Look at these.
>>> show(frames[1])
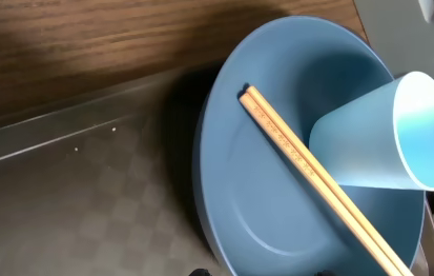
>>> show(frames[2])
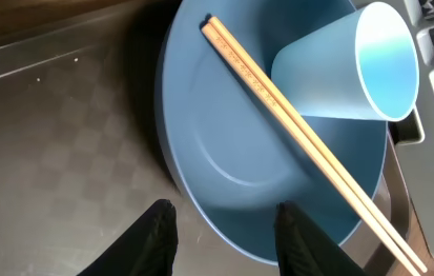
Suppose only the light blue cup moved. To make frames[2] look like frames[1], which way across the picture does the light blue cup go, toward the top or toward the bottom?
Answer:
Toward the bottom.
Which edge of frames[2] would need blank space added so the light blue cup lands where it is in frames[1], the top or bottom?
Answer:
Top.
